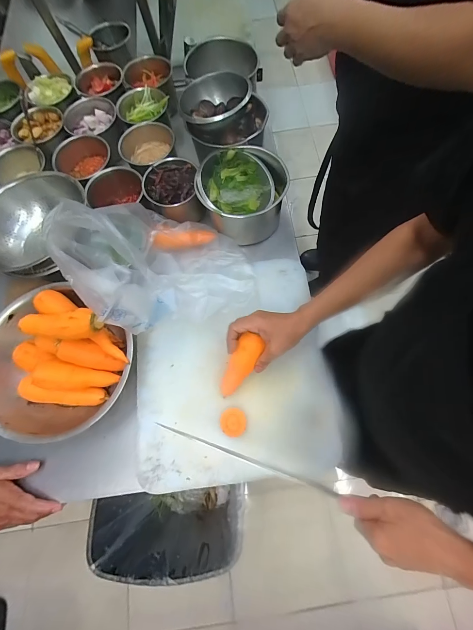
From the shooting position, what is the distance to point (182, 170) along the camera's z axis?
592mm

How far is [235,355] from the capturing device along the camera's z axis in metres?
0.49

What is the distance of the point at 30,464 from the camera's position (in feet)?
1.69

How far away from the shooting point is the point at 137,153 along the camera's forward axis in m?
0.67

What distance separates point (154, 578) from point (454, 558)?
2.400ft

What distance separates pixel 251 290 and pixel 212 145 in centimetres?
30.9

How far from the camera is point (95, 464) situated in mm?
530

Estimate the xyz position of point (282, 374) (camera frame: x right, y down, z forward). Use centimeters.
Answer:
(8.4, 10.5, 49.6)

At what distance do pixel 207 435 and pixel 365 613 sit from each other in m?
1.17

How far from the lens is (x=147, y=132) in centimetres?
64.4

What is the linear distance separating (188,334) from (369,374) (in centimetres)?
31.8

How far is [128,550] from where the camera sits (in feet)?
2.74

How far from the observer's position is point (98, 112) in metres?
0.69

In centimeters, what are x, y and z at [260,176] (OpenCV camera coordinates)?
(5.2, -28.5, 57.0)

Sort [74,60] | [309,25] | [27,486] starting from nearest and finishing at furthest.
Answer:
[309,25], [27,486], [74,60]

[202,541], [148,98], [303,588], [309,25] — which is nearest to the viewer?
[309,25]

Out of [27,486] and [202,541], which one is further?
[202,541]

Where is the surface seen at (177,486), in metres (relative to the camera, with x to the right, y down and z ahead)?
(-0.094, 0.281, 0.474)

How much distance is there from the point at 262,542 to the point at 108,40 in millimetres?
1745

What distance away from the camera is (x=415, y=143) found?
52.9 centimetres

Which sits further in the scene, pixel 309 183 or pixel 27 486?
pixel 309 183

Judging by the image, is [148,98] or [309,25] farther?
[148,98]

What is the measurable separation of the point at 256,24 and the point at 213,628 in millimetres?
2437
